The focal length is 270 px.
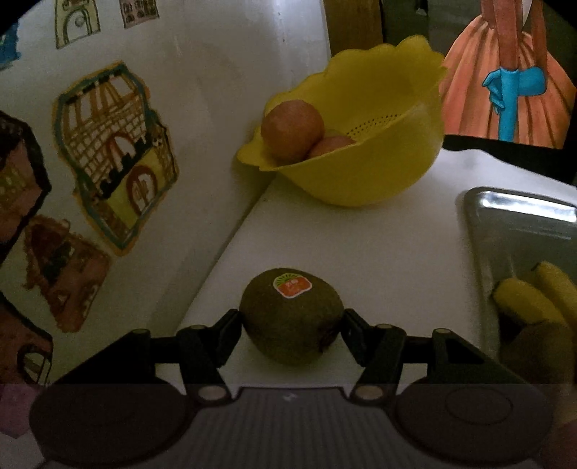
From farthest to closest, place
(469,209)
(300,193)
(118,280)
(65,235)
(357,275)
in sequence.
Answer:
(300,193)
(469,209)
(357,275)
(118,280)
(65,235)

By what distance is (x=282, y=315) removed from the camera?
12.1 centimetres

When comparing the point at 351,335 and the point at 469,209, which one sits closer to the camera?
the point at 351,335

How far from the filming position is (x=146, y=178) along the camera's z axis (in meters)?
0.15

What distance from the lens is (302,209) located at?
272 mm

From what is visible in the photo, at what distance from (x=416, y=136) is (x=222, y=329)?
0.18m

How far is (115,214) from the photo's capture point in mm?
132

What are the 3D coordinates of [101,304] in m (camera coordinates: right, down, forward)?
(-0.110, 0.032, 0.124)

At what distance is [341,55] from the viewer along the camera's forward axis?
26.4 cm

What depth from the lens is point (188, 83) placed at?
0.17m

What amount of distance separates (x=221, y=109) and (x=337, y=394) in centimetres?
24.6

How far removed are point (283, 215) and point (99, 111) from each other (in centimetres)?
19.6

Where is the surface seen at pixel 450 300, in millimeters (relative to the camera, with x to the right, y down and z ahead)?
(121, 39, 175)

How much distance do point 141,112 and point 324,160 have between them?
0.13m

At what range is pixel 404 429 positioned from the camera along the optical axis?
4.4 centimetres

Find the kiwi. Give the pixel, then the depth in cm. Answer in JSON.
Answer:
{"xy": [291, 315], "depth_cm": 12.0}

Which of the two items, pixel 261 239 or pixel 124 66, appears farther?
pixel 261 239

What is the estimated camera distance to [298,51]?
0.32m

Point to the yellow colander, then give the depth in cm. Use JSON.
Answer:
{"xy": [364, 158], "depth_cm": 17.5}
